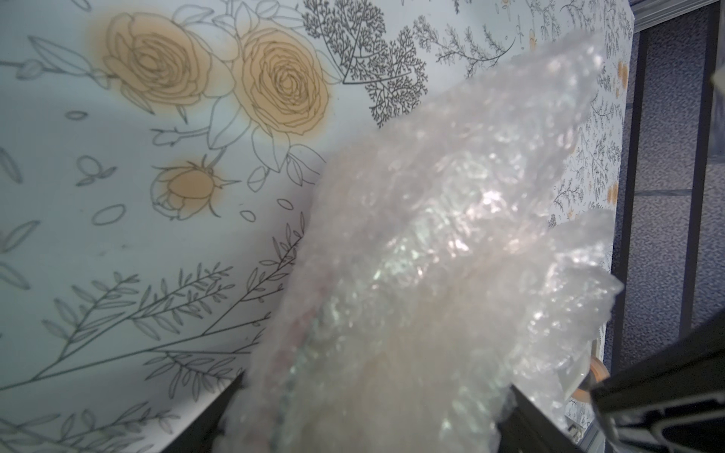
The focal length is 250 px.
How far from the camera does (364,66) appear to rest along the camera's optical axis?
13.0 centimetres

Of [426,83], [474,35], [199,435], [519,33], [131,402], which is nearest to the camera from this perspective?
[199,435]

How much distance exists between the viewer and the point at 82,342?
7.6cm

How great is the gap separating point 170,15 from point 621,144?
26.74 inches

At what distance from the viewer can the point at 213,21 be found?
0.299 feet

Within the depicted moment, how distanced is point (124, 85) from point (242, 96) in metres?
0.034

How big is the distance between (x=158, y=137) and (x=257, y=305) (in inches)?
2.63

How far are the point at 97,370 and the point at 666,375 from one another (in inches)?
7.78

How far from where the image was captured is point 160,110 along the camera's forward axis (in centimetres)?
8.4

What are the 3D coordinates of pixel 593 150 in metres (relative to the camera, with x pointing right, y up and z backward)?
(0.336, 0.104, -0.377)

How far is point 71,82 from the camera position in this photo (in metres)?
0.072

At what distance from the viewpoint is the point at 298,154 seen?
0.112 meters

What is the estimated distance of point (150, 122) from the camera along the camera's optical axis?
83 millimetres

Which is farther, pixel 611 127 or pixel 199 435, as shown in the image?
pixel 611 127

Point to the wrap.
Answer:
(431, 255)

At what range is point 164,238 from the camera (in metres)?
0.086

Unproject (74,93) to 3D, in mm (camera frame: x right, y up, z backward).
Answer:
(-83, 35, -73)
